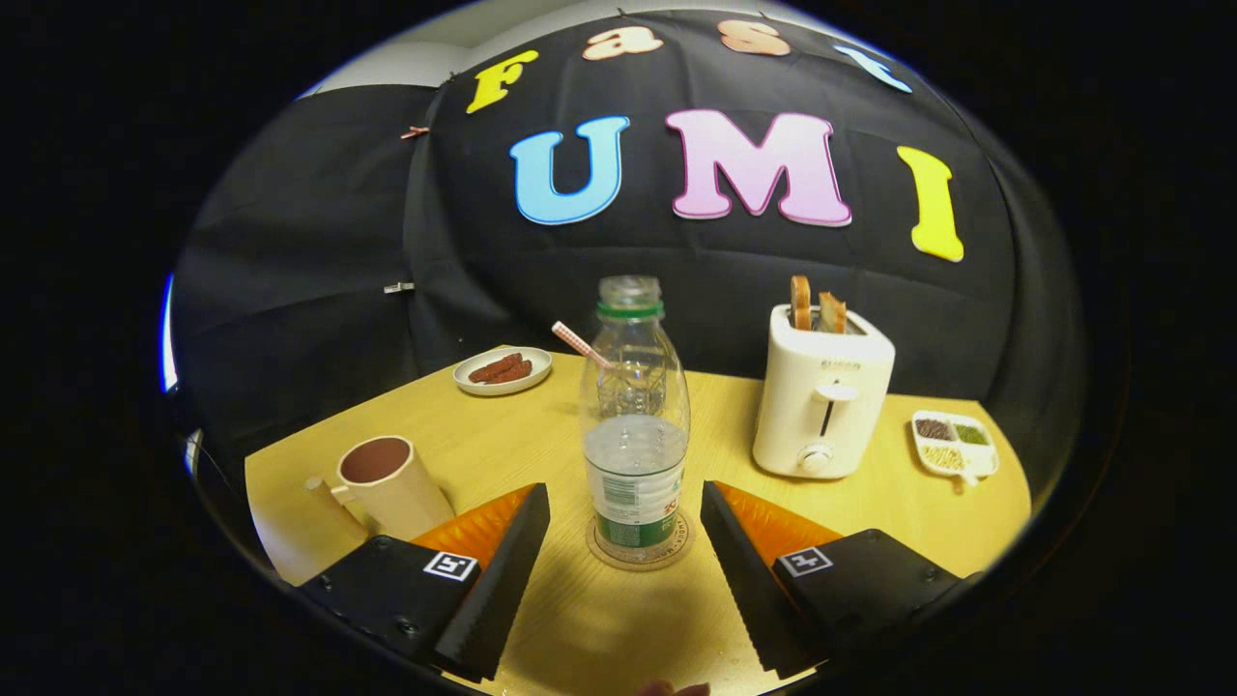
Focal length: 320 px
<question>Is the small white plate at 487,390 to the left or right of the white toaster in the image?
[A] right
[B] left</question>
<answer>[B] left</answer>
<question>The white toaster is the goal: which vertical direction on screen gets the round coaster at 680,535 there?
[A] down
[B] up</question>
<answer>[B] up</answer>
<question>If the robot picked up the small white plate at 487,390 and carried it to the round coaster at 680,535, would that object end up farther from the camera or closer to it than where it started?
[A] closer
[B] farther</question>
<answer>[A] closer</answer>
